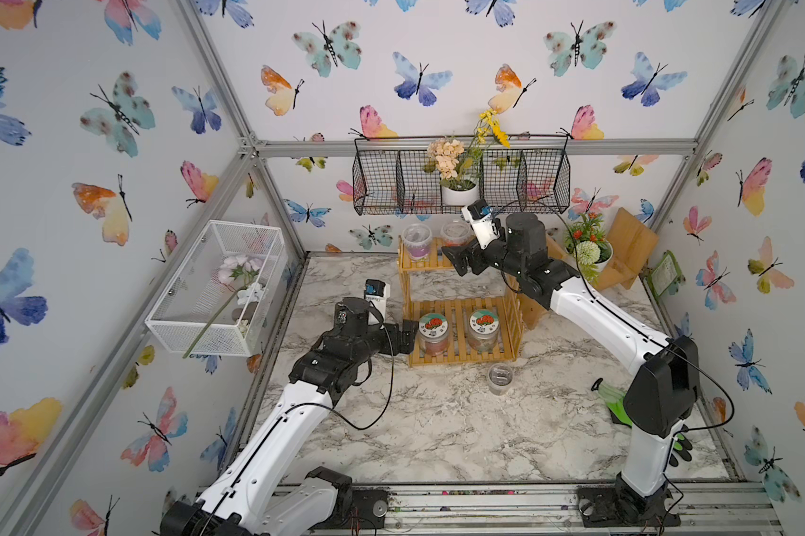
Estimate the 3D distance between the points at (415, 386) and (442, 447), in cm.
16.8
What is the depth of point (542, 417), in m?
0.883
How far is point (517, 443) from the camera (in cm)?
84.5
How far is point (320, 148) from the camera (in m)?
0.956
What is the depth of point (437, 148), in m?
0.853
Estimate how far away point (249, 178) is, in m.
0.989
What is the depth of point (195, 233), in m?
0.724
